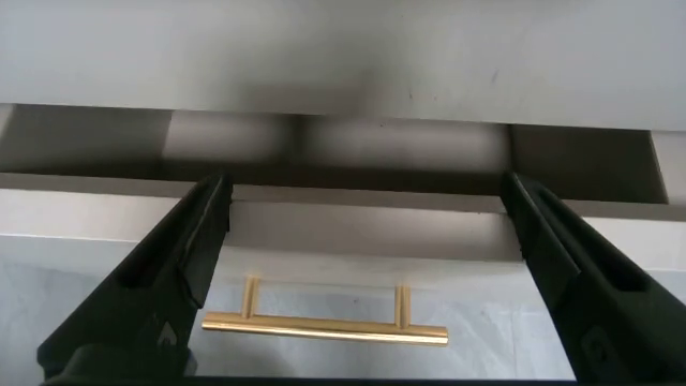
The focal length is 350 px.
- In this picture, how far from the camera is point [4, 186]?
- About 139mm.
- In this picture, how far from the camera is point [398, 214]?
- About 125mm.
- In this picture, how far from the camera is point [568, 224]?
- About 95mm.
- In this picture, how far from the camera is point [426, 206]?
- About 126mm.
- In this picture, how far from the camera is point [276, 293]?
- About 276mm.
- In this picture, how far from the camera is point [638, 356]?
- About 66mm.
